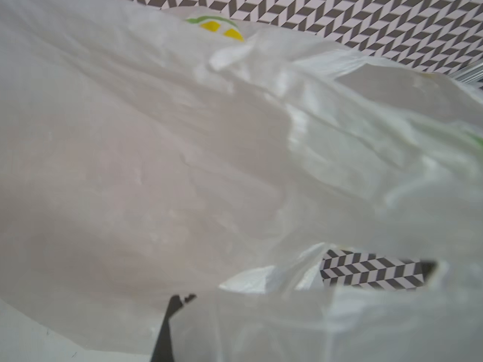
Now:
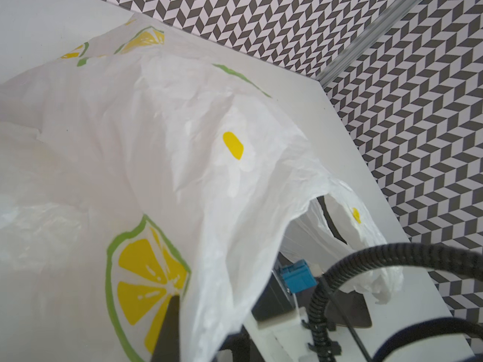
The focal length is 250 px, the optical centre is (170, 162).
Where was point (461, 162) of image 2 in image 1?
[384, 266]
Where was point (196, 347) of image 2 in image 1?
moved
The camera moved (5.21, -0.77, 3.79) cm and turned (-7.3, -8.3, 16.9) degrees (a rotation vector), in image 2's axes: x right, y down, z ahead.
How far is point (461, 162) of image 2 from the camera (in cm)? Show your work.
Same point in image 1: (384, 266)
Lens distortion: small, but non-square pixels can throw off triangulation
Depth by eye ~ 53.2 cm
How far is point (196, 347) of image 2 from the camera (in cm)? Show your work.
Same point in image 1: it moved, so can't triangulate
Depth by eye ~ 6.6 cm
